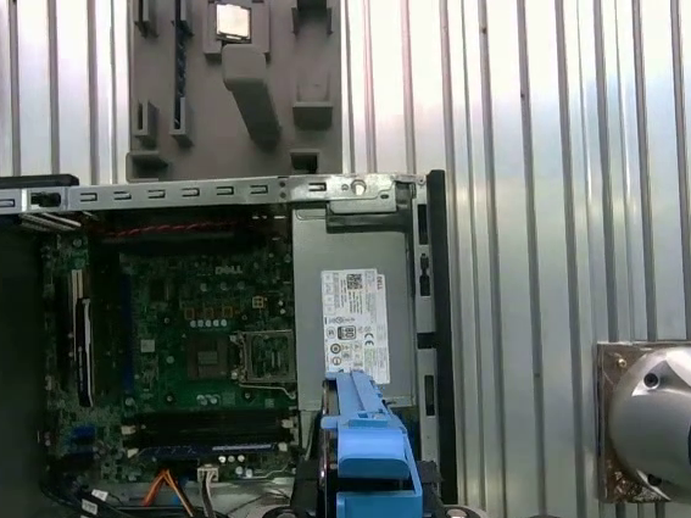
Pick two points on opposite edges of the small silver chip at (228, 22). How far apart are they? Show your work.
Real size ≈ 3.3 cm
Endpoints: (216, 22), (250, 22)
Size in pixels = 250 − 216 = 34 px
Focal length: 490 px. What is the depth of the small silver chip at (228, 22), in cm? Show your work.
Depth = focal length × real size / size in pixels = 490 × 3.3 / 34 = 47.6 cm
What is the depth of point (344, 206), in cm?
31.4
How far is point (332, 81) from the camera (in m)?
0.483
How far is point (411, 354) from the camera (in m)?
0.323
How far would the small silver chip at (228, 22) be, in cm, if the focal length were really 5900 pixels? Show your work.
Depth = focal length × real size / size in pixels = 5900 × 3.3 / 34 = 572.6 cm
